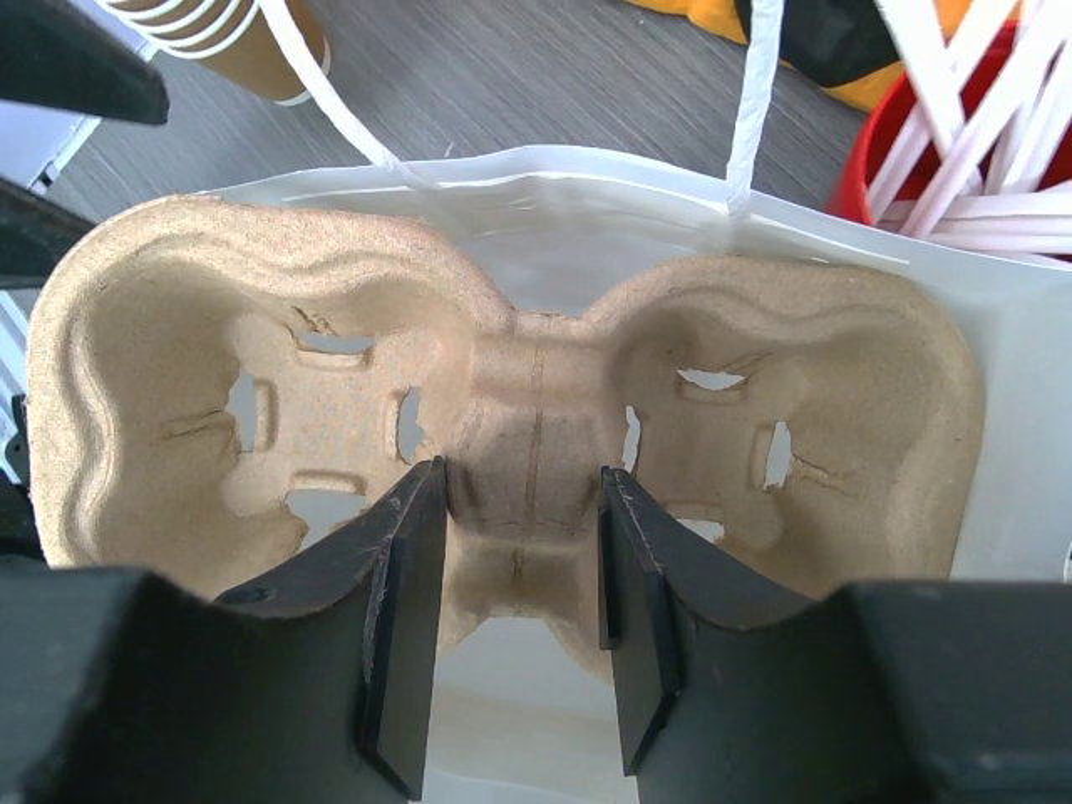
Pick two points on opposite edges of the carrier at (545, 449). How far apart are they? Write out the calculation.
Real size ≈ 20.7 cm
Edge pixels: (29, 394), (966, 495)
Size in the image = √((966 - 29)² + (495 - 394)²) = 942 px
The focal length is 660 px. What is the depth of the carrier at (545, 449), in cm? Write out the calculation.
Distance = focal length × real size / size in the image = 660 × 20.7 / 942 = 14.5 cm
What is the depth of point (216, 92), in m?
0.485
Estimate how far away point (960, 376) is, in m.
0.146
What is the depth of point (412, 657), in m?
0.097
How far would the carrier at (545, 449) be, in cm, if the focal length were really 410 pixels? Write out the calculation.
Distance = focal length × real size / size in the image = 410 × 20.7 / 942 = 9.0 cm
